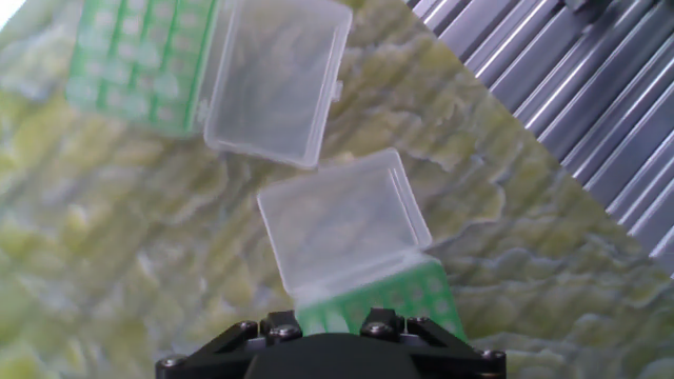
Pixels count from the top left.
(1) how far is it the point at <57, 116> to the point at <26, 294>
A: 37.3 cm B: 25.6 cm C: 12.1 cm D: 17.6 cm
Solution: D
(2) Check if the point at <57, 116> is closer to camera than the point at <194, 71>.
A: No B: Yes
Solution: A
(3) Could you estimate how far the point at <250, 115> is from the camera?
A: 48.3 cm B: 76.4 cm
Solution: A
(4) How far into the scene is the point at <26, 294>, counting from the camera?
A: 46.6 cm B: 91.6 cm C: 180.3 cm
Solution: A
(5) From the camera, how far is the point at <382, 127>?
A: 23.5 cm B: 50.4 cm C: 11.0 cm D: 5.1 cm
Solution: B
